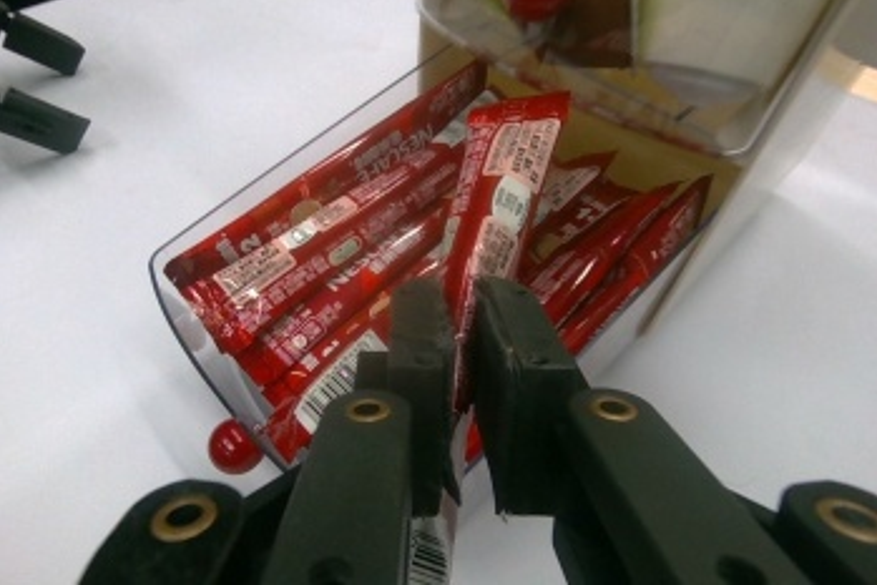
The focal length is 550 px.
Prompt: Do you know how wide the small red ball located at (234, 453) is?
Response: approx. 0.016 metres

